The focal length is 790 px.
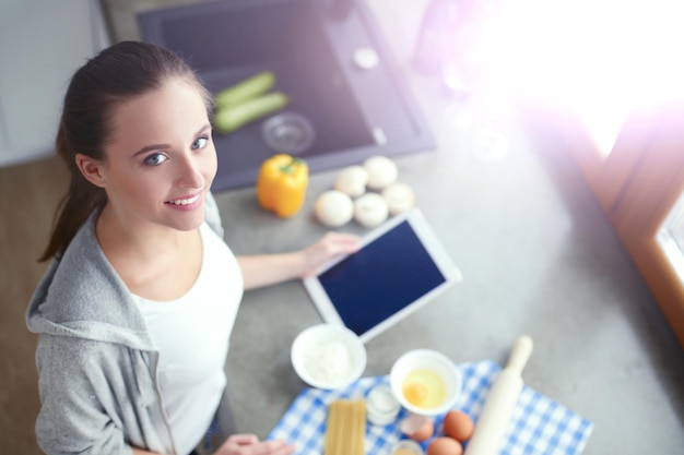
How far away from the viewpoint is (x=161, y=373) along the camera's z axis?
1297 millimetres

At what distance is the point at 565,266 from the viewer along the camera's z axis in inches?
67.3

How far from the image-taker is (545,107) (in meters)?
1.92

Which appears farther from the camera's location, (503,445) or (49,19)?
(49,19)

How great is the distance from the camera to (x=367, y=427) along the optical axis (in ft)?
4.76

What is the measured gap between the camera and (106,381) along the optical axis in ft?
3.95

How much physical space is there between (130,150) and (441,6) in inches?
42.4

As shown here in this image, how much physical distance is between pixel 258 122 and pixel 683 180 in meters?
1.13

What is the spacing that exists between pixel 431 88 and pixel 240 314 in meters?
0.78

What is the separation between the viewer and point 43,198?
268 centimetres

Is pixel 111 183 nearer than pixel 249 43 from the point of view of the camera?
Yes

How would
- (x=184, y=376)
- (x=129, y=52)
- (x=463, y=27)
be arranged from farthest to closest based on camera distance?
(x=463, y=27)
(x=184, y=376)
(x=129, y=52)

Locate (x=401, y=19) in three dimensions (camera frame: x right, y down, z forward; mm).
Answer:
(159, -556, 2113)

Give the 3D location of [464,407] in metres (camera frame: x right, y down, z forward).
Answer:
(0.23, 0.34, 1.49)

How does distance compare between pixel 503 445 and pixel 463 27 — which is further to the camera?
pixel 463 27

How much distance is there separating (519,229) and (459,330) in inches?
11.9

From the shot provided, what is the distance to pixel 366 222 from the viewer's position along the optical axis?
5.56 feet

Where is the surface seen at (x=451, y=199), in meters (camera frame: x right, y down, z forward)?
(0.25, -0.06, 1.79)

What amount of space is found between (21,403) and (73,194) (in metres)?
1.26

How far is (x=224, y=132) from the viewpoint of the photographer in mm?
2104

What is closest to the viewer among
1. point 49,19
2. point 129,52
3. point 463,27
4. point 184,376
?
point 129,52

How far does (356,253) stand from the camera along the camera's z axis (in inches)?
63.5

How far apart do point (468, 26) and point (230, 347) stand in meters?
0.97
